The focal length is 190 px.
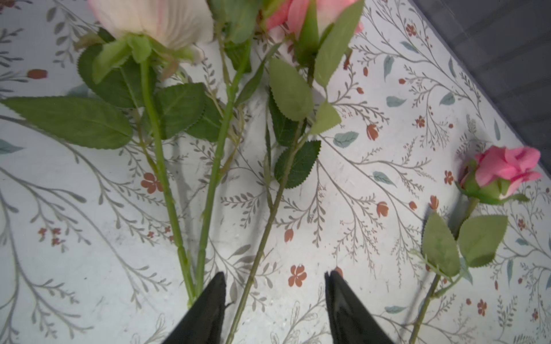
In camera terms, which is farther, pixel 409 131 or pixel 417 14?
pixel 417 14

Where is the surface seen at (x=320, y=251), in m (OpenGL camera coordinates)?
(0.039, -0.064, -0.167)

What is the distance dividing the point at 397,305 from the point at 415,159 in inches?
5.54

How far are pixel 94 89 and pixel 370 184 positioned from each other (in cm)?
22.6

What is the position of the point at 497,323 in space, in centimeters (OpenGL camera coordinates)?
(25.8, -16.5, -22.5)

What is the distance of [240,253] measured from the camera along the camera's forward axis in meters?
0.146

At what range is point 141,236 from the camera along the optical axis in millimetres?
128

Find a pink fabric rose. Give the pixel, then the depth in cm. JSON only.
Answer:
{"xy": [270, 220], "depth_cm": 14.8}

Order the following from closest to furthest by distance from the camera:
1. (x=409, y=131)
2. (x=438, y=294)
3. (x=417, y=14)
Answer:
(x=438, y=294) → (x=409, y=131) → (x=417, y=14)

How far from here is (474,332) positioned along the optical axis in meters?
0.212

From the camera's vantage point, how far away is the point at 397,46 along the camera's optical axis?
22.7 cm

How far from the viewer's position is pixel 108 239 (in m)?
0.123

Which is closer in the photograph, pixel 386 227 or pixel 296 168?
pixel 296 168

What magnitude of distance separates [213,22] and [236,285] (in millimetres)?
183

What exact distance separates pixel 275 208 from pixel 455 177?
0.231 m

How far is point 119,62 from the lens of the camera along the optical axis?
0.117 m

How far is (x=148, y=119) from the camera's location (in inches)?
5.13

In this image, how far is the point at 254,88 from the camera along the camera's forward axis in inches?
6.48
